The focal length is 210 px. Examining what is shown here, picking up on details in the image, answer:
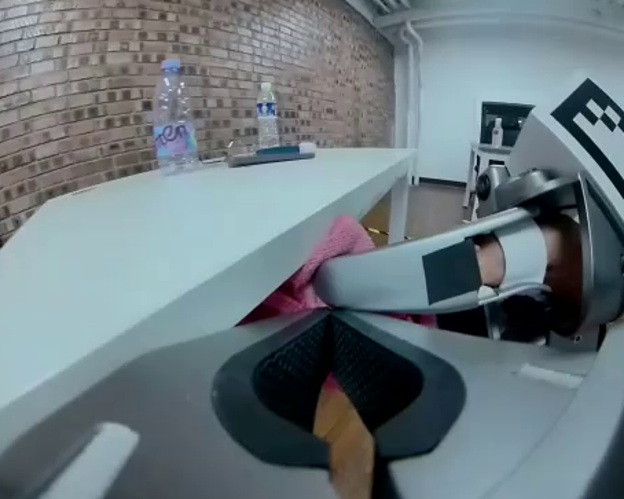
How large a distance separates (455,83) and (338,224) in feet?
11.90

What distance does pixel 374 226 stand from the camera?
1.87 m

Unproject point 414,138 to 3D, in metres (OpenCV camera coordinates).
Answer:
(1.608, -1.698, 2.697)

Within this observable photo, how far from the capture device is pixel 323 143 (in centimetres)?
177.1

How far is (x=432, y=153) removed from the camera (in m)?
2.75

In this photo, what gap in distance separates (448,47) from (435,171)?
1.98 metres

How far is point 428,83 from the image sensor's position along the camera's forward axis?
2.21 m

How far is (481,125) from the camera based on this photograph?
6.833 ft

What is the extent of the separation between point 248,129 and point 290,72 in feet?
2.06

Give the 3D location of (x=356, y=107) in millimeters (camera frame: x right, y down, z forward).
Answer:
(506, -1613, 1988)

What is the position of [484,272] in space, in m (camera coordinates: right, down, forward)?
(0.086, 0.015, 0.087)

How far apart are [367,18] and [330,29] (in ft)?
3.36

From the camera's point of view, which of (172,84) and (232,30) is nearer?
(172,84)

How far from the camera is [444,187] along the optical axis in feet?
9.05

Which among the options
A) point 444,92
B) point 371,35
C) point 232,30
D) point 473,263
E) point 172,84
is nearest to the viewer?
point 473,263

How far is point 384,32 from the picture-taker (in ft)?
6.23

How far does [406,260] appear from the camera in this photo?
0.10 meters

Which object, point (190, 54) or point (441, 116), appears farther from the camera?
point (441, 116)

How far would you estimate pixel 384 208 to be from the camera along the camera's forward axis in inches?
88.07

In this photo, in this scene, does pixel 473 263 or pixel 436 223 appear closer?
pixel 473 263

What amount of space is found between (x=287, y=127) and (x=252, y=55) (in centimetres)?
58.0

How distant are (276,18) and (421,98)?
8.203 feet

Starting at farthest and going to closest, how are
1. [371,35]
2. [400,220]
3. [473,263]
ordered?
[371,35] → [400,220] → [473,263]
